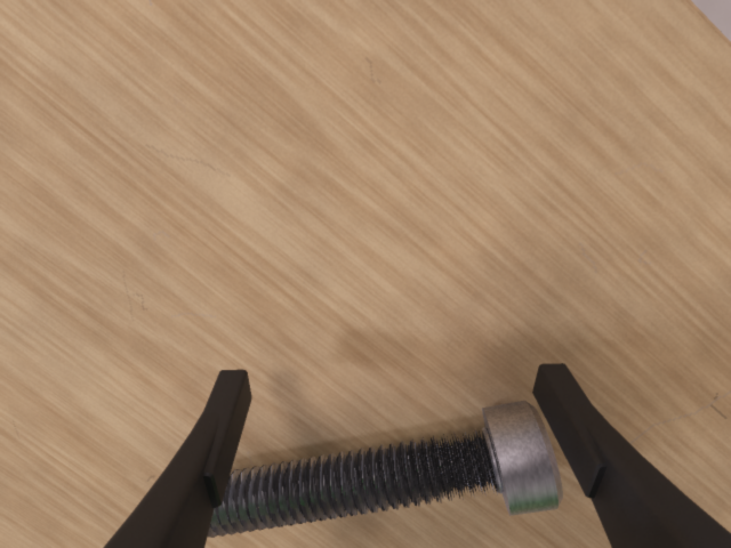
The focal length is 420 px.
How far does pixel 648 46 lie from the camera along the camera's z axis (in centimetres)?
11.2

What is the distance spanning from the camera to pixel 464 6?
11.2cm

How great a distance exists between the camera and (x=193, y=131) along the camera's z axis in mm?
127

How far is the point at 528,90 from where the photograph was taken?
4.60 inches

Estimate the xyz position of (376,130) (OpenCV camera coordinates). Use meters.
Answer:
(0.003, -0.042, 0.123)

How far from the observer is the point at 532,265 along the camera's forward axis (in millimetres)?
130

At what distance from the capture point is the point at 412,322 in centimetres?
13.8

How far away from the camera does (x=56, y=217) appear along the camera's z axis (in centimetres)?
13.8

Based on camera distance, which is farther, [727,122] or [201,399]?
[201,399]

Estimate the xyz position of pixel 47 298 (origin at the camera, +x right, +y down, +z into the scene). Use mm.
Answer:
(-110, 8, 146)

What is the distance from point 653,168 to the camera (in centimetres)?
12.0

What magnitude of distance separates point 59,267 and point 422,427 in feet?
0.444

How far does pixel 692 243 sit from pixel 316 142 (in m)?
0.115

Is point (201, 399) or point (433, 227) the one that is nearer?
point (433, 227)

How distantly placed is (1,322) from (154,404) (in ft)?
0.199

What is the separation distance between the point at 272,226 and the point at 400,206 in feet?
0.133

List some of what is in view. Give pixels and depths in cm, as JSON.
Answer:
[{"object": "bolt", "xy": [400, 476], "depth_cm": 12.9}]
